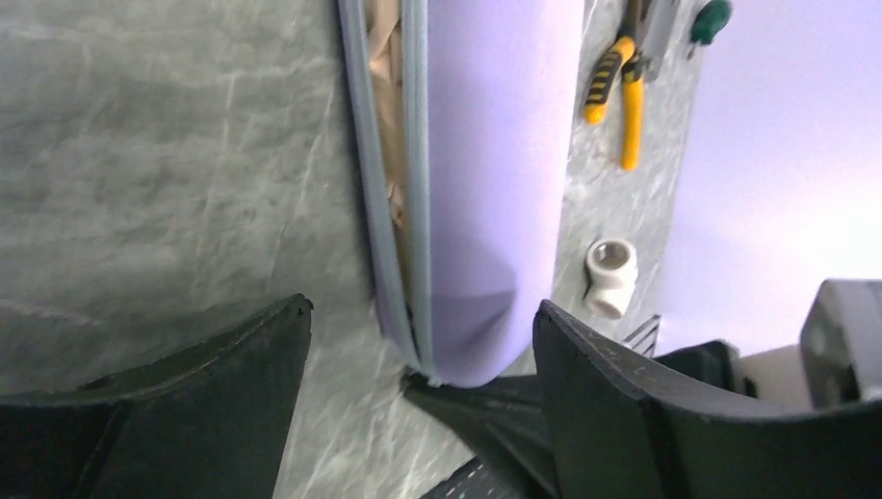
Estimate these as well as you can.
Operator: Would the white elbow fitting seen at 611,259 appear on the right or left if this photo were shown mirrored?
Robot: Left
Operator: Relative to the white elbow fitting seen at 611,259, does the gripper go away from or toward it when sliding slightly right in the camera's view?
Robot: Toward
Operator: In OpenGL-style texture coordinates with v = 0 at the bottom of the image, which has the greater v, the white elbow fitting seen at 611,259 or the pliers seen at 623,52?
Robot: The pliers
